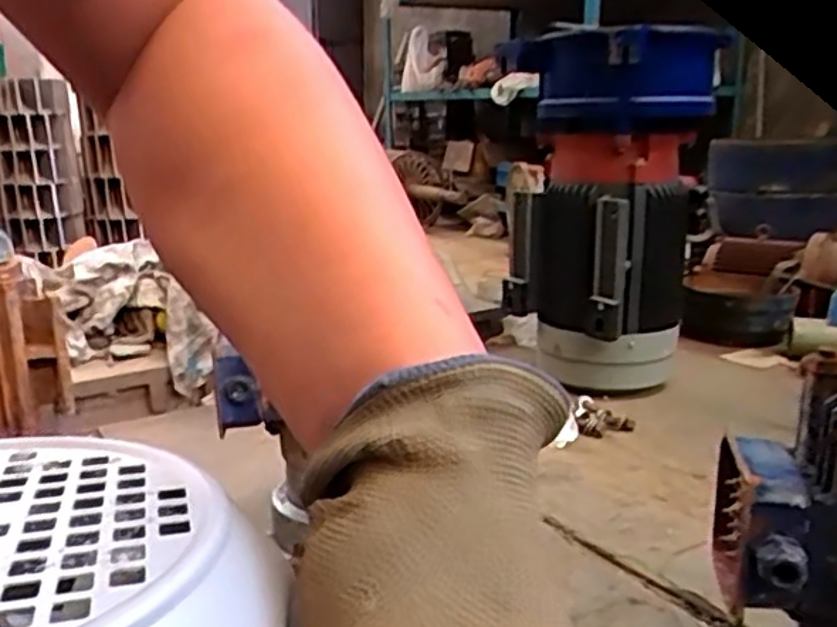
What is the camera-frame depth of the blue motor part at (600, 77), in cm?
145.9
